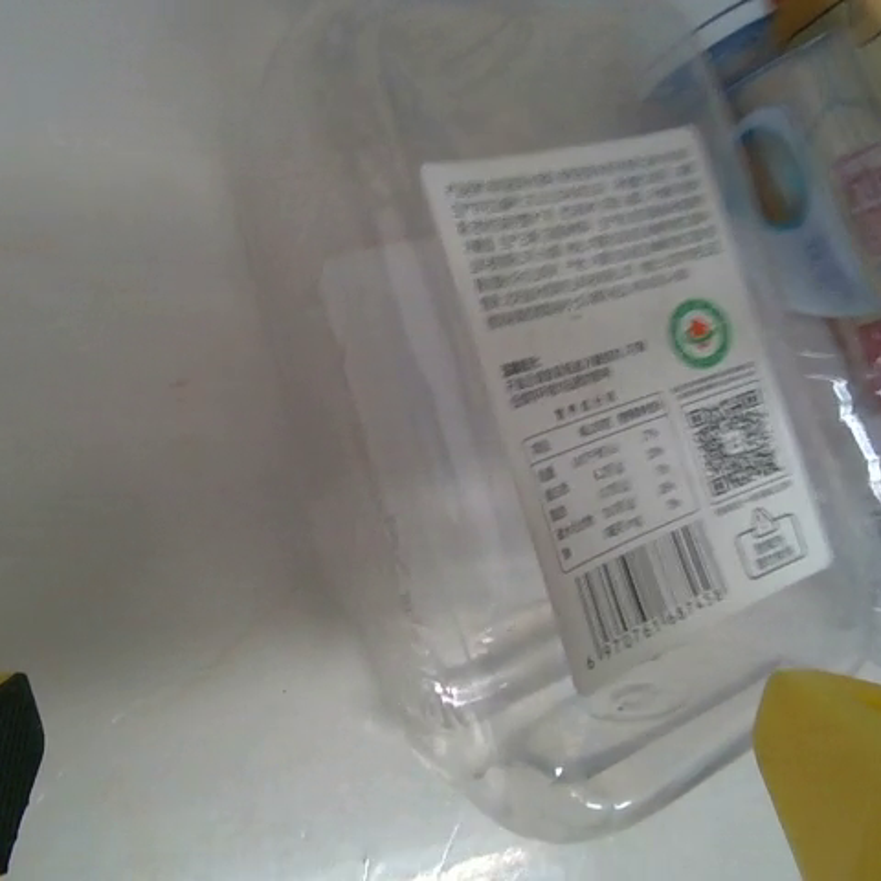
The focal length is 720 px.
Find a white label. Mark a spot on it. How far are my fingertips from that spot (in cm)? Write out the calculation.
Where the fingertips would meet: at (394, 708), depth ~ 9.4 cm
White label: at (591, 256), depth ~ 12.0 cm
Ahead = object depth - fingertip depth = 12.0 - 9.4 = 2.6 cm
Right of the fingertips ~ 3.3 cm
Down from the fingertips ~ -6.5 cm
Distance = sqrt(ahead**2 + right**2 + down**2) = sqrt(2.6**2 + 3.3**2 + (-6.5)**2) = 7.7 cm
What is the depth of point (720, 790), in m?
0.18
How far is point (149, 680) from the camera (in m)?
0.13
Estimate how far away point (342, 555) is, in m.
0.15
